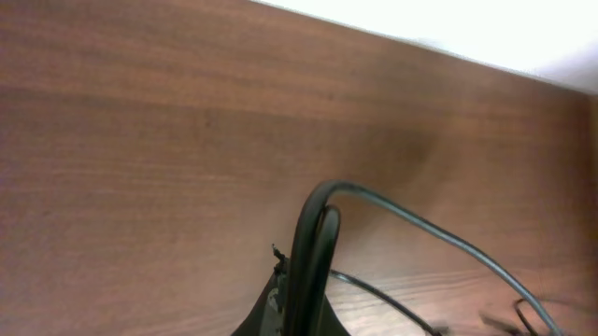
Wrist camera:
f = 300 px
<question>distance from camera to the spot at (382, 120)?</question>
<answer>48 cm</answer>
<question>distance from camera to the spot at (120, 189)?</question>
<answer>32 cm</answer>
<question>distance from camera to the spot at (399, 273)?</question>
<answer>47 cm</answer>
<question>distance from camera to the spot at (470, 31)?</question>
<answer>48 cm</answer>
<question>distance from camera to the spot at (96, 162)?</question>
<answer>31 cm</answer>
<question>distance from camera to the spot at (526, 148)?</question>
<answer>65 cm</answer>
